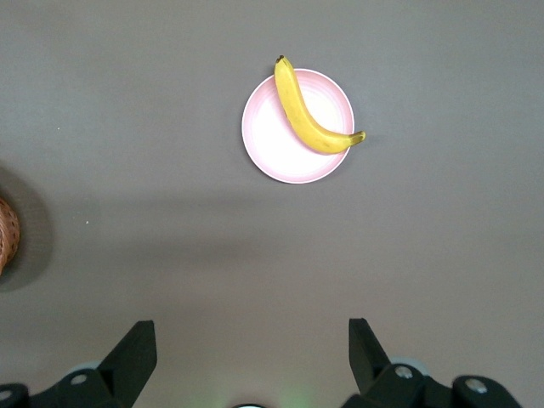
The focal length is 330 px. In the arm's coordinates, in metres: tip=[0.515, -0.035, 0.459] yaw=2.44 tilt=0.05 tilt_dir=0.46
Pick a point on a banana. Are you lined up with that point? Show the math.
Banana: pixel (327, 142)
Where the gripper would land: (270, 198)
Offset right in the image ~ 0.099 m
Offset up in the image ~ 0.101 m
Image right, in the arm's axes = (cos(yaw), sin(yaw)) = (cos(2.44), sin(2.44)) = (-0.764, 0.645)
Image up, in the arm's axes = (-sin(yaw), cos(yaw)) = (-0.645, -0.764)
Move = offset right * image right + offset up * image up = 0.099 * (-0.764, 0.645) + 0.101 * (-0.645, -0.764) = (-0.141, -0.013) m
Target = tip + move = (0.515, -0.035) + (-0.141, -0.013) = (0.374, -0.048) m
Distance to move = sqrt((-0.141)**2 + (-0.013)**2) = 0.142 m
Lined up (within 0.02 m)? 0.142 >= 0.02, so no
